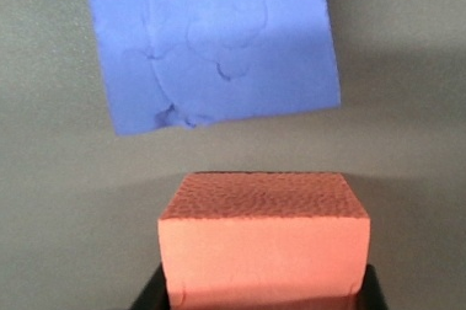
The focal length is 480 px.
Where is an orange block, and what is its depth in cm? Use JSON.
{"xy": [263, 249], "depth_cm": 13.1}
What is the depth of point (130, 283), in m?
0.196
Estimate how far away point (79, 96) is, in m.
0.185
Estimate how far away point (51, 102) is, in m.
0.185
